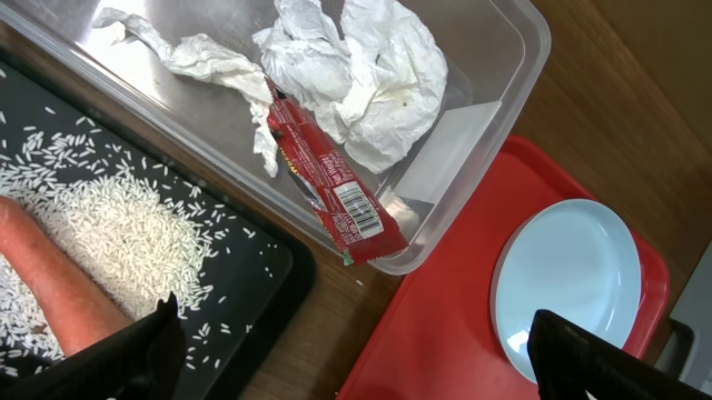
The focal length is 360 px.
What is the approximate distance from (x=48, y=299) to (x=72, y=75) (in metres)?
0.145

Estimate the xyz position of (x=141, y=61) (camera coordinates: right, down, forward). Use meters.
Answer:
(-0.147, -0.096, 0.245)

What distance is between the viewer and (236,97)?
0.865 ft

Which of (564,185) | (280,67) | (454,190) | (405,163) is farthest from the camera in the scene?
(564,185)

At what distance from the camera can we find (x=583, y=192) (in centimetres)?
35.8

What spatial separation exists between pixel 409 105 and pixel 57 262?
0.249 metres

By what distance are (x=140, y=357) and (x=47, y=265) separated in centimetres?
20.3

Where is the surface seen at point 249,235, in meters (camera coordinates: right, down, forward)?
(-0.081, 0.026, 0.273)

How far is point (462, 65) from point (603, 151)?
214 mm

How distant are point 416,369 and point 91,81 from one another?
1.099 ft

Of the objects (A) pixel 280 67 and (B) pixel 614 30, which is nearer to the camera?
(A) pixel 280 67

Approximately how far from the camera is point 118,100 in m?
0.243

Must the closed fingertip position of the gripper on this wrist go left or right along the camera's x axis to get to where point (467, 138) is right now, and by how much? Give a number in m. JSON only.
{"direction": "right", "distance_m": 0.073}

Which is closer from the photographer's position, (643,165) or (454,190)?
(454,190)

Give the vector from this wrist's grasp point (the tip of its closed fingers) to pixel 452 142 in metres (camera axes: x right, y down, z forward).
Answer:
(0.066, -0.074, 0.151)

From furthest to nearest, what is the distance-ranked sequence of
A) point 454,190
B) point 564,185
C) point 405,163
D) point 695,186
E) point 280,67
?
point 695,186, point 564,185, point 405,163, point 280,67, point 454,190

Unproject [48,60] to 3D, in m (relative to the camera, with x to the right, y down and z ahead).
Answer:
(-0.200, -0.091, 0.231)

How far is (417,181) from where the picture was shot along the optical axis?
0.255m

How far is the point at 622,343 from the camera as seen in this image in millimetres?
375

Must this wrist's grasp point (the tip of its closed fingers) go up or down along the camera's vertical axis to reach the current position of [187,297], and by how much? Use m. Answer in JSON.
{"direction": "down", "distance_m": 0.036}

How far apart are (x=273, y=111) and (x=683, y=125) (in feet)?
1.593

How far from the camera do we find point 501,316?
13.38 inches

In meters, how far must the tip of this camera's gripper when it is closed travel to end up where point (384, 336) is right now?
0.232

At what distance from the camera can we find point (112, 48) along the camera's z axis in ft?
0.786

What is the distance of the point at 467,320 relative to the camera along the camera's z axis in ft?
1.105

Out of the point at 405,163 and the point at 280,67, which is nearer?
the point at 280,67

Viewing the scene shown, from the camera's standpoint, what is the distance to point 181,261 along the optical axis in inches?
10.16
